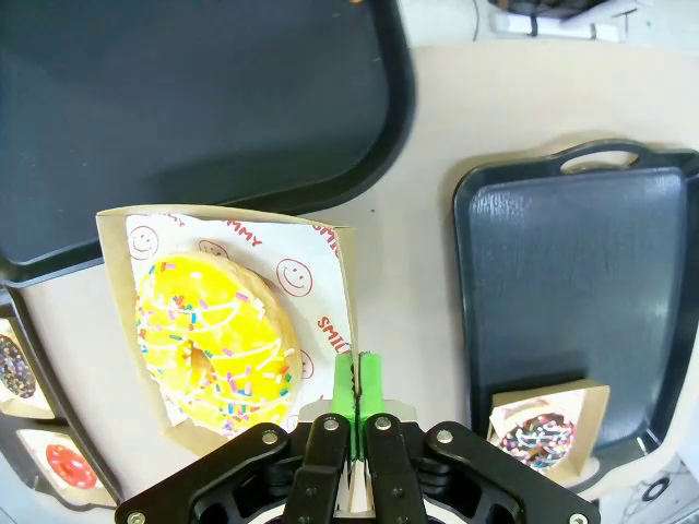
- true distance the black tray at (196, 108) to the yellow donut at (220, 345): 0.237 m
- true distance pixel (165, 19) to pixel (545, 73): 0.331 m
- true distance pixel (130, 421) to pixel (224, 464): 0.435 m
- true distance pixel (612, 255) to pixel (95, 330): 0.543 m
